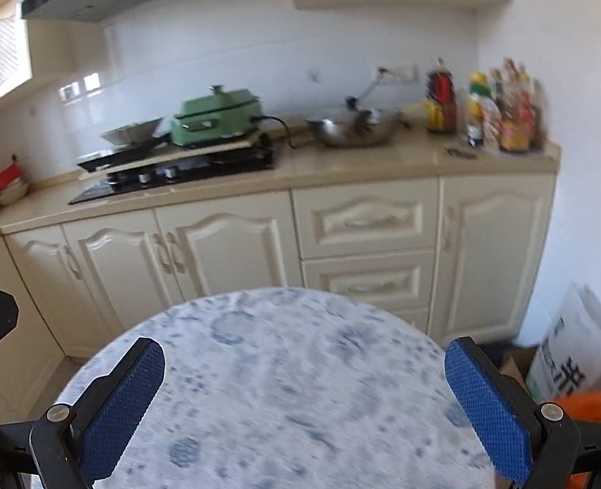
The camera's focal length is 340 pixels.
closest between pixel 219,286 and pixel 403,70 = pixel 219,286
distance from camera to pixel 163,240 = 0.947 m
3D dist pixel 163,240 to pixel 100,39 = 1.038 m
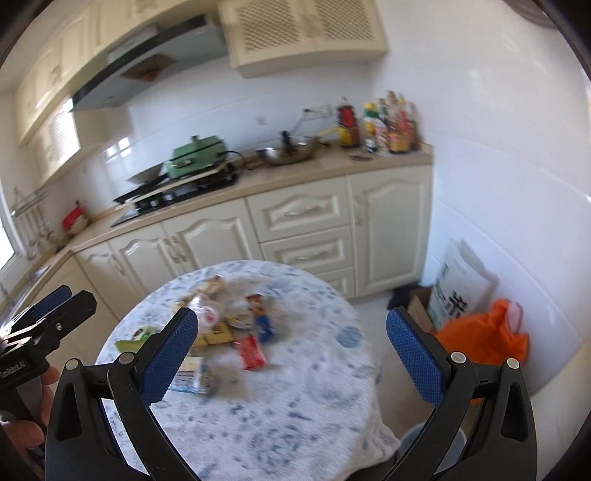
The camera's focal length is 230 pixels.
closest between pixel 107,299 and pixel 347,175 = pixel 347,175
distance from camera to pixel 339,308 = 0.365 m
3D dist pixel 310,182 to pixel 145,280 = 0.962 m
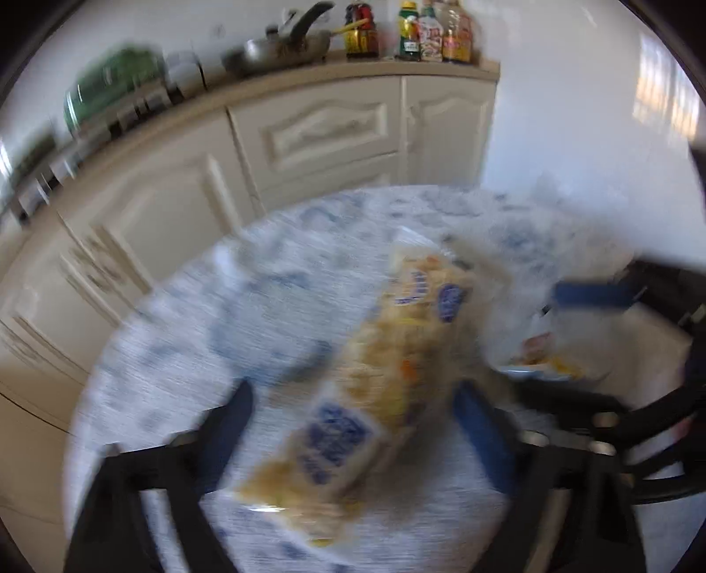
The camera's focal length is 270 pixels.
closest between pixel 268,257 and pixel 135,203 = pixel 268,257
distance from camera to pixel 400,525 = 0.082 m
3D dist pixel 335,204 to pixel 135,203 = 0.447 m
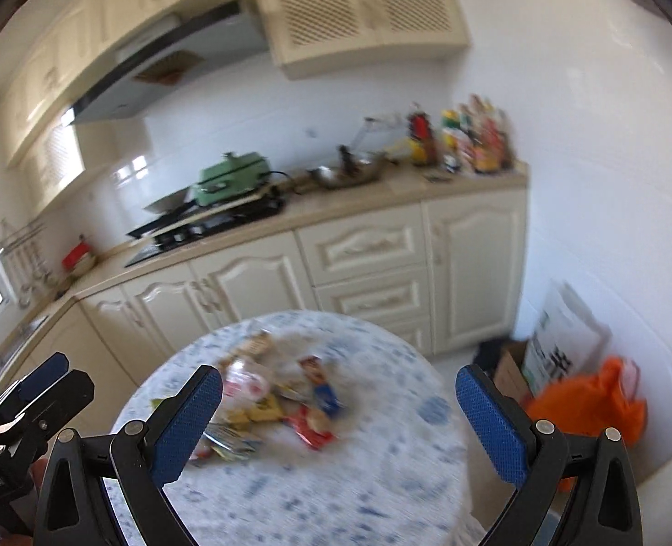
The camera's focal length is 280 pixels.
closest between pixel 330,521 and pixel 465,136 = pixel 330,521
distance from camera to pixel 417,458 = 0.242 m
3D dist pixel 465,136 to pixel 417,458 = 0.933 m
